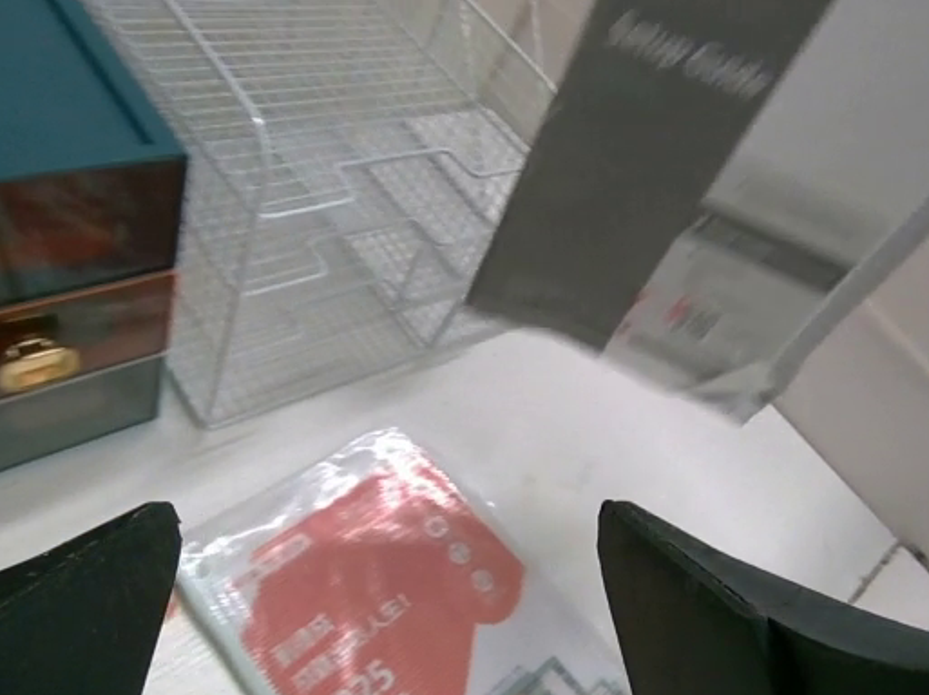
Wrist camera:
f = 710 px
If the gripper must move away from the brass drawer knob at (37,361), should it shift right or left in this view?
right
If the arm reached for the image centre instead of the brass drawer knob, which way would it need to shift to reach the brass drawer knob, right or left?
left
